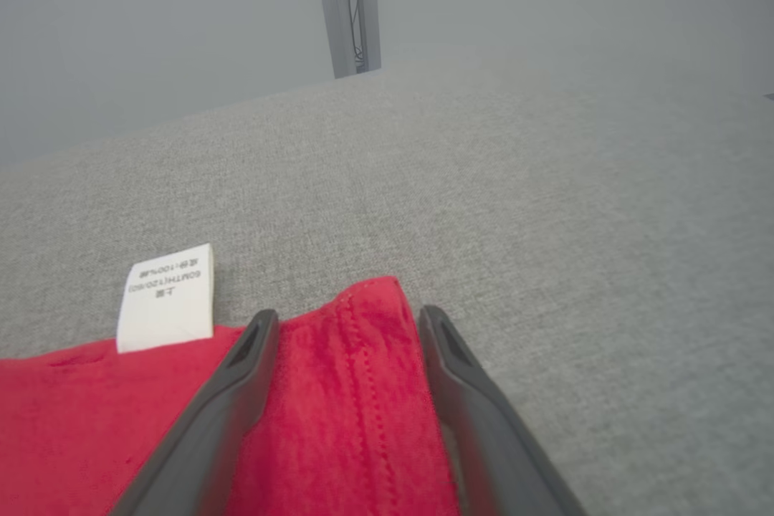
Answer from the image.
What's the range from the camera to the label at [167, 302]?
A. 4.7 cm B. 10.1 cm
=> B.
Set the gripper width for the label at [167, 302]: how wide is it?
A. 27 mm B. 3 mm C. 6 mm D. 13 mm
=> A.
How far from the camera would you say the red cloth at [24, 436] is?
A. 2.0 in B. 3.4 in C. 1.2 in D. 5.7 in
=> B.
